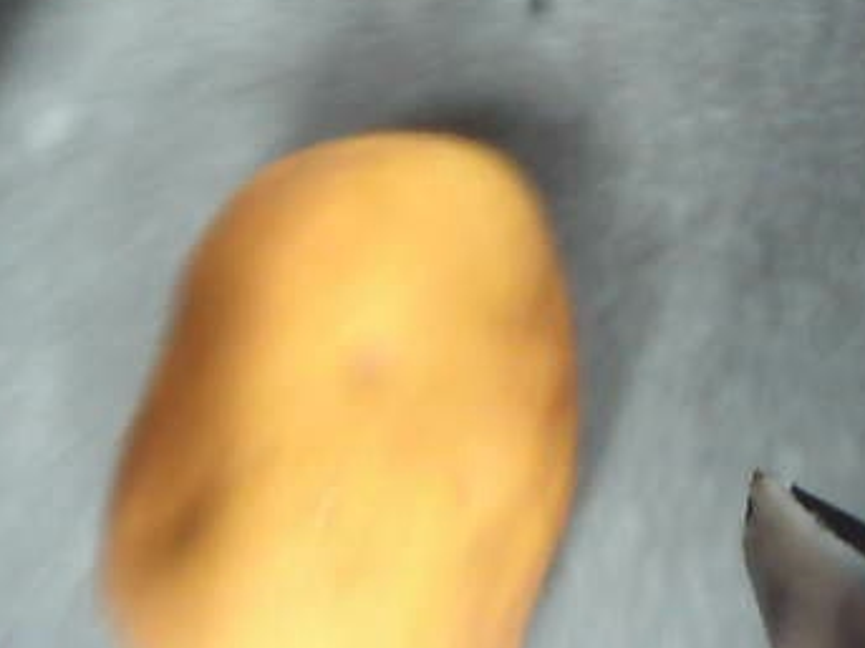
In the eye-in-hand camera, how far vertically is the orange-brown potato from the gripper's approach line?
0.6 centimeters up

